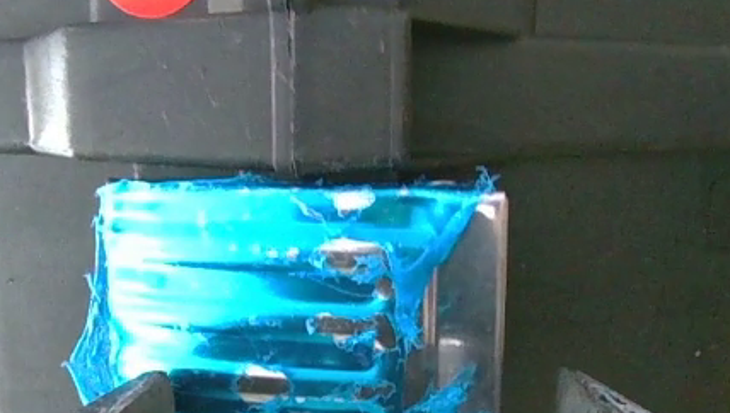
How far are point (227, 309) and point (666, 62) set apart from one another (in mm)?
106

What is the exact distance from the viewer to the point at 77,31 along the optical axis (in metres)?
0.146

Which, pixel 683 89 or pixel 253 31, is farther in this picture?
pixel 683 89

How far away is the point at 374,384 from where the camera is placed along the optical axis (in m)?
0.132

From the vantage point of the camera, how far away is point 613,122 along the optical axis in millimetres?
158

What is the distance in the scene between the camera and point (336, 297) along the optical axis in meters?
0.132

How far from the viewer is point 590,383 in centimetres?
12.7

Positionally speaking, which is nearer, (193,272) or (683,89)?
(193,272)

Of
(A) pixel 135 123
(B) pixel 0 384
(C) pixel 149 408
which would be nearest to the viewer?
(C) pixel 149 408

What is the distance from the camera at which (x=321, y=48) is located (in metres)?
0.134

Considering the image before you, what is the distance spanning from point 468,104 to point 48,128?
8.5 centimetres

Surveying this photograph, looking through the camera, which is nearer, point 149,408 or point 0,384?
point 149,408

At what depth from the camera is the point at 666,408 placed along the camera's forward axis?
0.171 meters

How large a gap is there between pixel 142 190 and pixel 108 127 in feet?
0.051

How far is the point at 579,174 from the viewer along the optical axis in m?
0.160

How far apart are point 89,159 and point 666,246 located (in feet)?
0.412

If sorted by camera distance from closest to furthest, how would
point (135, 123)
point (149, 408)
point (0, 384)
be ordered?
point (149, 408)
point (135, 123)
point (0, 384)

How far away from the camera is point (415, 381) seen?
5.19 inches

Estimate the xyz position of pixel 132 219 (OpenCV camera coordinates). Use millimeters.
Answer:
(-44, 2, 139)

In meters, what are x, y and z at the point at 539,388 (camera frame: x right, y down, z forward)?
(0.039, 0.040, 0.164)

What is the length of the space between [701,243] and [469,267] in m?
0.069

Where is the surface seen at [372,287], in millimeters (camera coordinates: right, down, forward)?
(1, 14, 131)

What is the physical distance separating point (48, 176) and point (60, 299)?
0.087ft
